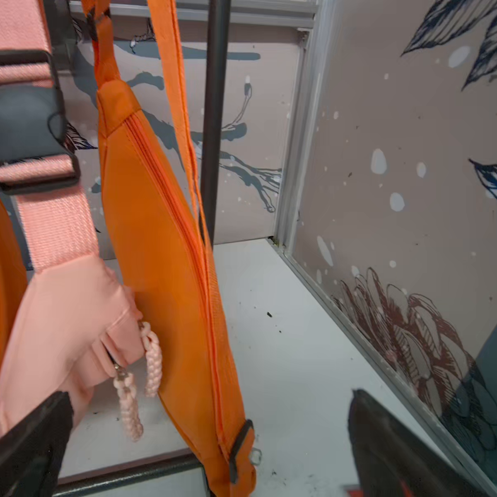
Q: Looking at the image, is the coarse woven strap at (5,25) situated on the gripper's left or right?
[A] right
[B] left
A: B
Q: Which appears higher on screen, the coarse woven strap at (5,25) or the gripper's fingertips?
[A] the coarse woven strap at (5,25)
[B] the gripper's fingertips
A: A
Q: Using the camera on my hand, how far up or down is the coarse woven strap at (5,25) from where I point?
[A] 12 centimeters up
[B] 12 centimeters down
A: A
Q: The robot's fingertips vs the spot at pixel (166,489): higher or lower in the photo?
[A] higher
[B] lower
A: A
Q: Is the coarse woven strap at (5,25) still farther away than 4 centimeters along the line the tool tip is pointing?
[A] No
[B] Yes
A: B
